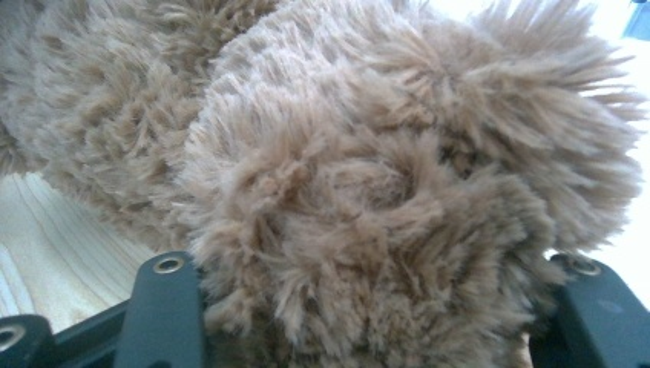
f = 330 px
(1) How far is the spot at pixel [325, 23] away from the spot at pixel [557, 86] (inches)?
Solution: Approx. 2 inches
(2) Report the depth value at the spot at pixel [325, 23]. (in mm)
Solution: Approx. 84 millimeters
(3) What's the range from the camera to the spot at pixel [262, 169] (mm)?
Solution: Approx. 74 millimeters
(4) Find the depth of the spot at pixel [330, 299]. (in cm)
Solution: Approx. 7 centimeters
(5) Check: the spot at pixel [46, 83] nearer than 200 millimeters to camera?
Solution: Yes
